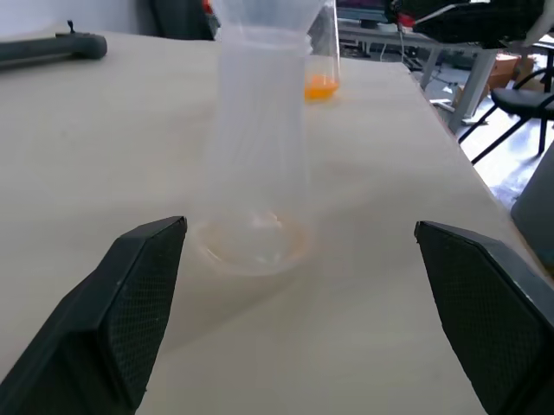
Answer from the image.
The additional distance from the camera to the spot at pixel (434, 230), beyond the spot at pixel (473, 355), is 2.1 cm.
The spot at pixel (175, 279) is at a depth of 9.2 cm.
From the viewpoint of this photo, the spot at pixel (259, 290) is 20.4 cm away.
From the spot at pixel (175, 279) to the spot at pixel (306, 227) it is 17.1 cm.
The estimated depth of the spot at pixel (137, 230) from the camera is 8.4 cm.
The spot at pixel (306, 227) appears at a camera distance of 25.6 cm.
In this image, the depth of the spot at pixel (525, 301) is roughly 6.0 cm.
A string stretched from the spot at pixel (525, 301) to the spot at pixel (473, 355) would measure 2.0 cm.
